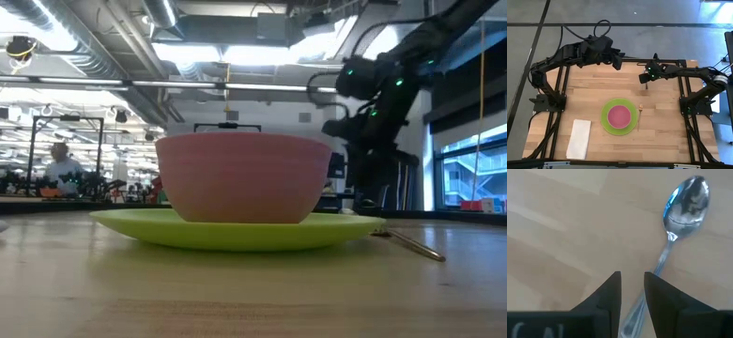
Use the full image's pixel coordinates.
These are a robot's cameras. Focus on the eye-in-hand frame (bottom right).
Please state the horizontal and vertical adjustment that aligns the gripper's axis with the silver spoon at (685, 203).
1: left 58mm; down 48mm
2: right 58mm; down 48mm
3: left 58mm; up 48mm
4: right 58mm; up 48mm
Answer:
4
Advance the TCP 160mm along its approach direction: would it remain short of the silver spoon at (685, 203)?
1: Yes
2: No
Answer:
2
